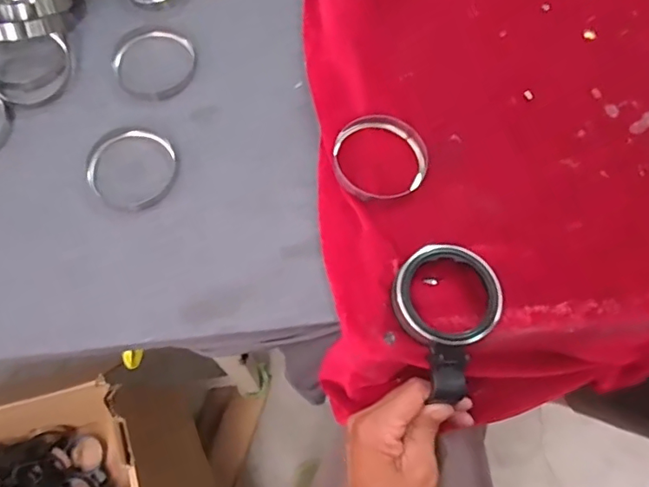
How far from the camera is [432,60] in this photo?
17.98 inches

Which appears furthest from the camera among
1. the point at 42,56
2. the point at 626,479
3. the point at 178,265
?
the point at 626,479

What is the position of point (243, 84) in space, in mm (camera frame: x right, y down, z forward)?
(-72, -137, 452)

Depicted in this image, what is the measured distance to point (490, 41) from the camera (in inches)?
18.56

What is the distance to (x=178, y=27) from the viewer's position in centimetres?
47.0

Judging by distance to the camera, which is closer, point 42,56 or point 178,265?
point 178,265

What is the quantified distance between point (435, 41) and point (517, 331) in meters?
0.253

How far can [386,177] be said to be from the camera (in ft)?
1.374

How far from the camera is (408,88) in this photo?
0.444 metres

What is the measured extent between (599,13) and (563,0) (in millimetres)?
32

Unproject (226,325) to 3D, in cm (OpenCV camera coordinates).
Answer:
(-7.6, 6.3, 39.1)

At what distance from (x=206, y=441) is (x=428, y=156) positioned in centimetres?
74.9

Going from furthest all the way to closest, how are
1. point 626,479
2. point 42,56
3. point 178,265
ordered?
1. point 626,479
2. point 42,56
3. point 178,265

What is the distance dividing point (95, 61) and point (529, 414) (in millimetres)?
993

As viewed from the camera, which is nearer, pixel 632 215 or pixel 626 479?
pixel 632 215

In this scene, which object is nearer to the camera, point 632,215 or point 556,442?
point 632,215

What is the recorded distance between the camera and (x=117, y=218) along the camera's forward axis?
406mm

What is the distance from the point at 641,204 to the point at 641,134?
0.062 meters

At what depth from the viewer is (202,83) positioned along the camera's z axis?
0.450 metres

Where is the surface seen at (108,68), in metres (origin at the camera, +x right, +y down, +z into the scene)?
(-0.190, -0.152, 0.443)

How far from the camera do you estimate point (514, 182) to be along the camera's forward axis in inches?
16.65

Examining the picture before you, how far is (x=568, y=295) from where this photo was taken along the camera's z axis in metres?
0.397

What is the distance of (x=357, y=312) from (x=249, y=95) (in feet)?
0.684
